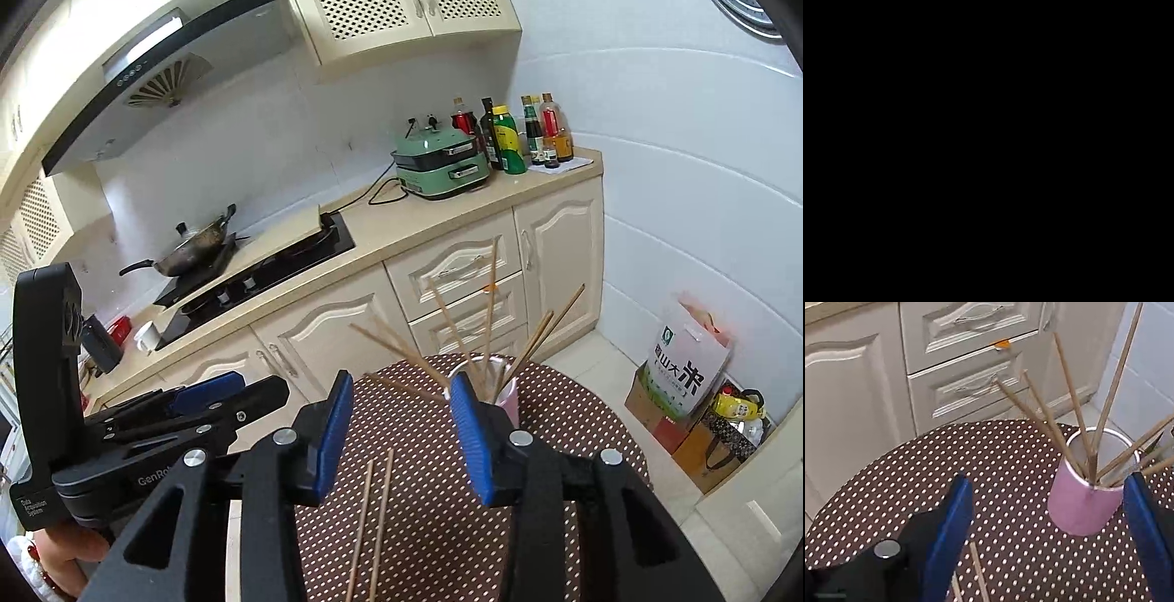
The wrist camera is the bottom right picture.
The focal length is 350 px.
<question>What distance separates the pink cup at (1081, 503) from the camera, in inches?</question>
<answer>Roughly 13.3 inches.</answer>
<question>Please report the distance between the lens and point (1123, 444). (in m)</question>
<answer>Roughly 0.349 meters.</answer>
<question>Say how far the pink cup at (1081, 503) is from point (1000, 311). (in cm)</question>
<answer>Roughly 61.3 centimeters.</answer>
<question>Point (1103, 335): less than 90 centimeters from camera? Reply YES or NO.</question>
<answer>NO.</answer>
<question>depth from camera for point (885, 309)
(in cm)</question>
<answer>Roughly 62.9 centimeters.</answer>
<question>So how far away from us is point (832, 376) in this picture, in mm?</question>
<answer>Roughly 668 millimeters.</answer>
